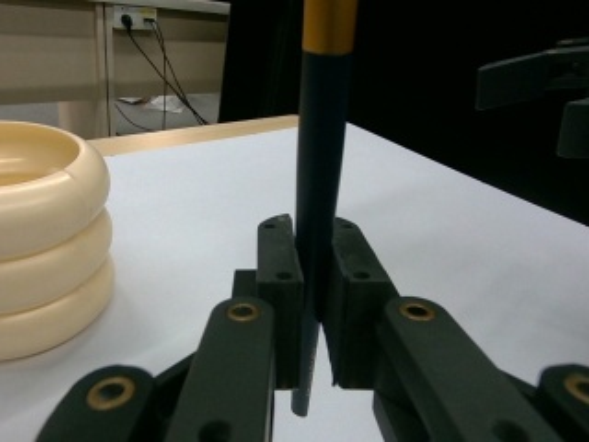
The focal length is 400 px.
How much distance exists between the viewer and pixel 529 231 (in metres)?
0.45

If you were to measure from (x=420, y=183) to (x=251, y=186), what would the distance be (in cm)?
22.5

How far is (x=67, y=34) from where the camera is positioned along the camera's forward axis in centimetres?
132.3

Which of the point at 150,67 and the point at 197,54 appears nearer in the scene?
the point at 150,67

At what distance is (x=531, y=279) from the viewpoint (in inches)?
14.41

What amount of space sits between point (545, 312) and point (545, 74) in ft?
0.64

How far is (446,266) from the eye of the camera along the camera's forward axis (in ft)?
1.18

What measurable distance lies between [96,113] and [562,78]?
164.7 cm

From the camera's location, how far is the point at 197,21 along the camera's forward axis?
1.60 metres

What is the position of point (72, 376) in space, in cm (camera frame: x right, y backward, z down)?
(-11.4, -19.7, 8.0)

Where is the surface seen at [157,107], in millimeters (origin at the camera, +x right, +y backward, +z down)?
(-821, -2328, -677)

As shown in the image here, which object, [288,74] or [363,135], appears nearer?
[363,135]

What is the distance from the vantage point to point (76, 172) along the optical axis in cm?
18.1

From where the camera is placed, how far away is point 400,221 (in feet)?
1.35

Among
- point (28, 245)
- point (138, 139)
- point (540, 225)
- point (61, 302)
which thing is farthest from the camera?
point (138, 139)

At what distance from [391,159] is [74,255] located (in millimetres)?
459

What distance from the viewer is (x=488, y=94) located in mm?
234
